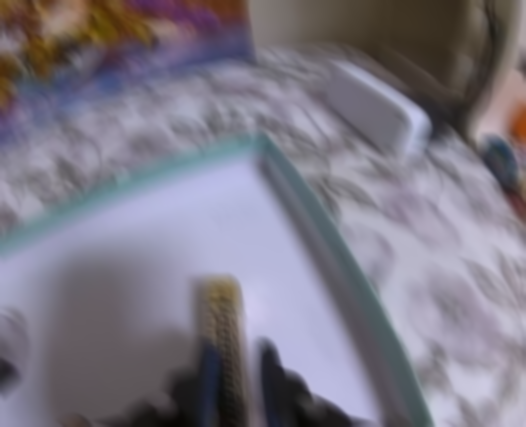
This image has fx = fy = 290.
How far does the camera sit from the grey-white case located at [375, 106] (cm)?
23.1 centimeters from the camera.

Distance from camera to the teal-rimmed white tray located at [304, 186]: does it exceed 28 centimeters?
no

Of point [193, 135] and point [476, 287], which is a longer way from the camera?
The more distant is point [193, 135].

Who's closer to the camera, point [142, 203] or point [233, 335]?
That's point [233, 335].

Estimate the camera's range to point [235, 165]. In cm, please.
Its depth is about 21.6 centimeters.

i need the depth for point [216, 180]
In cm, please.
That's 21.8 centimeters.

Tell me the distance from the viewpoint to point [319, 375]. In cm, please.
It's 12.9 centimeters away.

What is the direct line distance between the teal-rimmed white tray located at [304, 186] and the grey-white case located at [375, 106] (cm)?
I get 12.1 centimeters.

